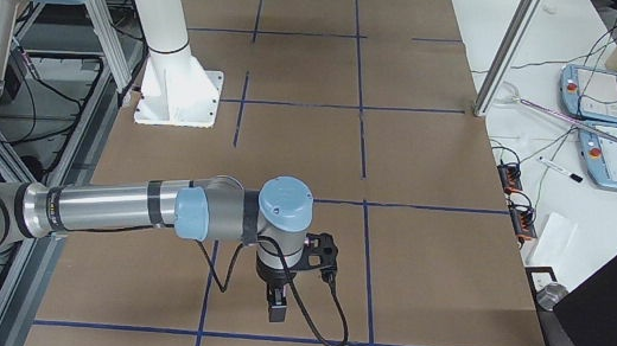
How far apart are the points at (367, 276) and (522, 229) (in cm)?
52.3
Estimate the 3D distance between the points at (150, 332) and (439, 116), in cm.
110.4
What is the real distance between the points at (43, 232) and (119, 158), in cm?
63.8
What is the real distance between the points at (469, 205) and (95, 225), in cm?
97.9
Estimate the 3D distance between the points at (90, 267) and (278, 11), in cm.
127.3
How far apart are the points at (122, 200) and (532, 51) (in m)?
1.83
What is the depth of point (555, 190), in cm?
140.0
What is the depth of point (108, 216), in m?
0.72
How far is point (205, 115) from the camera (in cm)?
142.0
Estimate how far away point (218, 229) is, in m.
0.61
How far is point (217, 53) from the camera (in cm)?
163.4
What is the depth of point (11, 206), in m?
0.70
